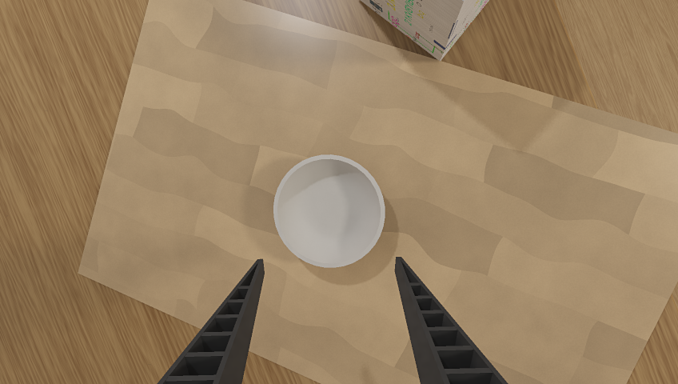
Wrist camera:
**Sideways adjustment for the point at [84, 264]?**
left: 21.3cm

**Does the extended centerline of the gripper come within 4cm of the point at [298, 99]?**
no

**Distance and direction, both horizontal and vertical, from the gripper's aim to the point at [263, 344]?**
left: 5.4cm, down: 12.7cm

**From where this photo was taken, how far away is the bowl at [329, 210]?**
25.9cm

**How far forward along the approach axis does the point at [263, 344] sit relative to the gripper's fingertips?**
6.8cm

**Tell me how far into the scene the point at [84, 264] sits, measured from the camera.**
30.4cm

